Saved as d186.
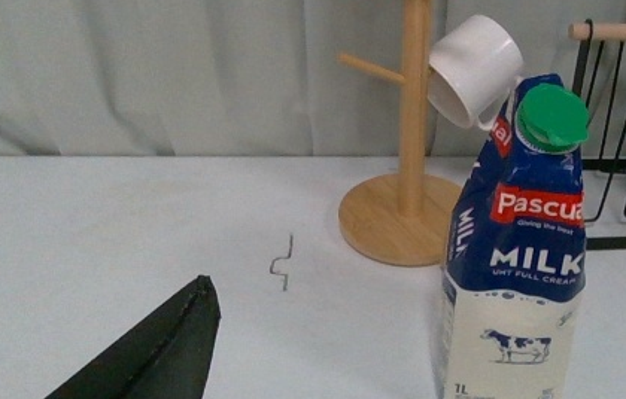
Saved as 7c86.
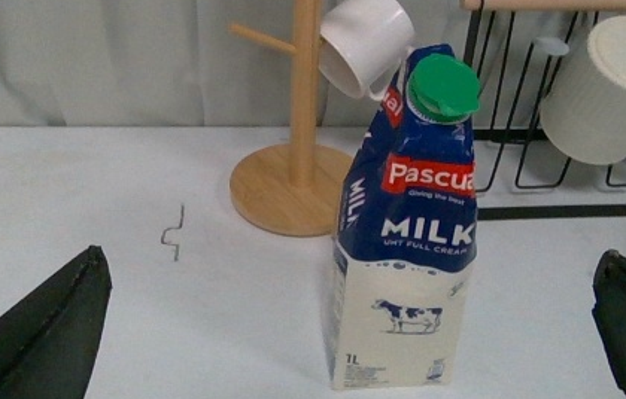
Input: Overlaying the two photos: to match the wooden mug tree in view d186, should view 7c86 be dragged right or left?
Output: right
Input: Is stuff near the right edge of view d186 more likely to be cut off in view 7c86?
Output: no
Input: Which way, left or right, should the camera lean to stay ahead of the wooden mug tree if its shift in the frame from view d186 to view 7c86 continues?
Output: left
